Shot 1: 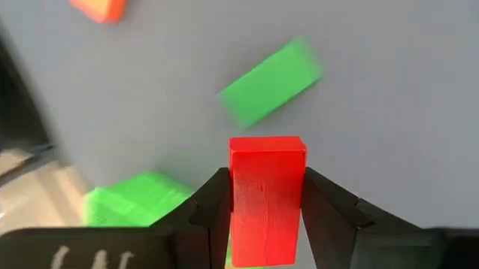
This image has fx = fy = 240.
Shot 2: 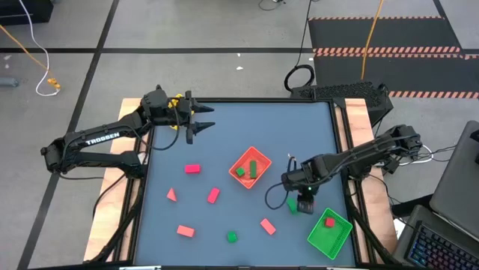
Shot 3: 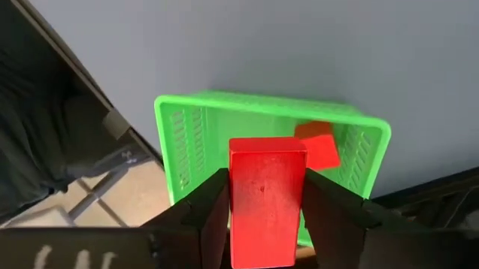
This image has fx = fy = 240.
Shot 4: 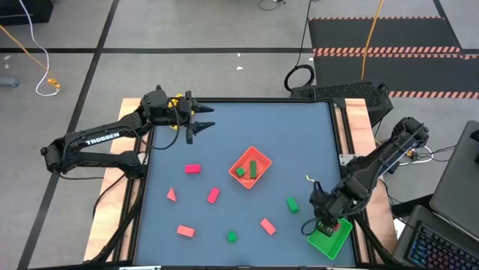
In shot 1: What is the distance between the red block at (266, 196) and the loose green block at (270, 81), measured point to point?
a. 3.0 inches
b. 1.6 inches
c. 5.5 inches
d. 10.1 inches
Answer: a
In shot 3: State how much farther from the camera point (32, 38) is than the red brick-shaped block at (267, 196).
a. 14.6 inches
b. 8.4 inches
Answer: a
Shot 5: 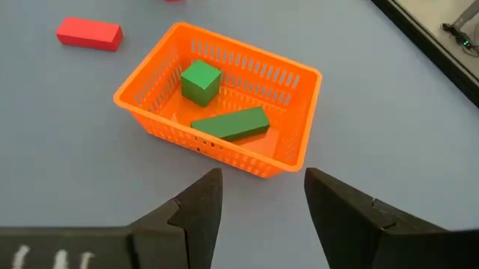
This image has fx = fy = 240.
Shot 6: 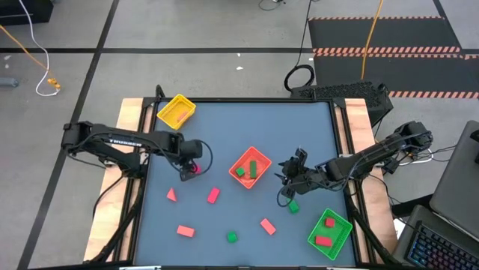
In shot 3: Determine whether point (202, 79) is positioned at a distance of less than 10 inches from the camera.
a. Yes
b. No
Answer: a
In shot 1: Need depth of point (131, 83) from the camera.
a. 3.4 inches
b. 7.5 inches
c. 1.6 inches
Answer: b
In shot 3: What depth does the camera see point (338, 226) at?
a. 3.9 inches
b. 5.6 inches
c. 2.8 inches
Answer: c
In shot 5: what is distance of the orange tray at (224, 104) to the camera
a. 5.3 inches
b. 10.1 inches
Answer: b
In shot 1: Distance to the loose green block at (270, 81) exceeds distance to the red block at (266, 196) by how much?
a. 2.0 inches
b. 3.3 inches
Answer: a
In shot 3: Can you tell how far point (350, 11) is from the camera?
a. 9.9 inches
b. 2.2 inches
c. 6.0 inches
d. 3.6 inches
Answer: c
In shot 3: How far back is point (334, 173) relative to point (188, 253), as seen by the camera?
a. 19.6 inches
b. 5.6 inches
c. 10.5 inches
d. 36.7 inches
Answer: b
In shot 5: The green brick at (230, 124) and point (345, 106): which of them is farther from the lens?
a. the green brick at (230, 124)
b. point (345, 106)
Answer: b
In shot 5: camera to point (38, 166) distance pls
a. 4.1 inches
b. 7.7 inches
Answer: b
